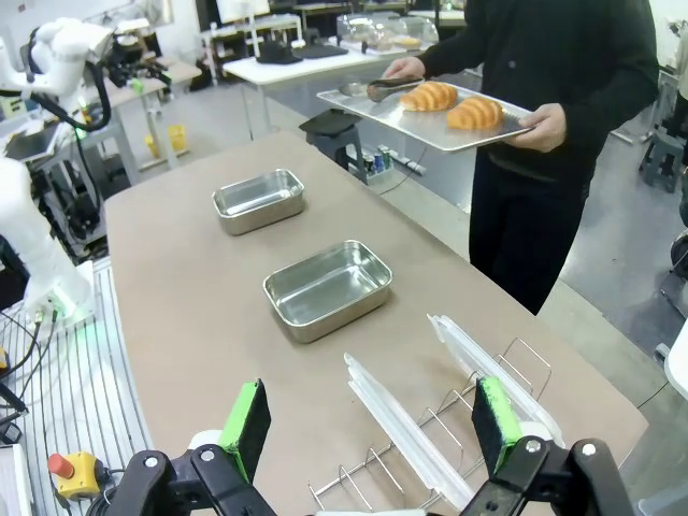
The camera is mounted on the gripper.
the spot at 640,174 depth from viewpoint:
101 inches
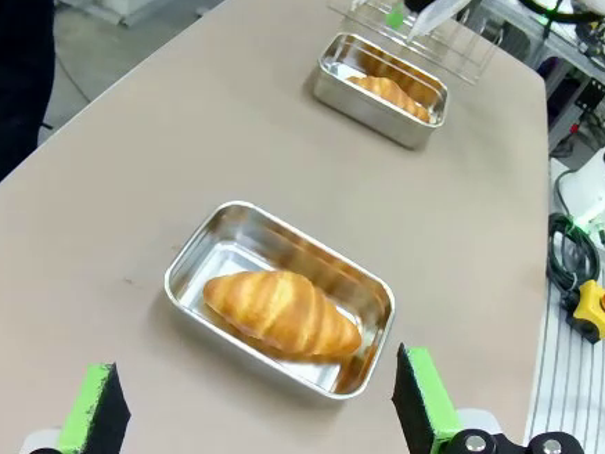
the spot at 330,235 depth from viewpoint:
21 inches
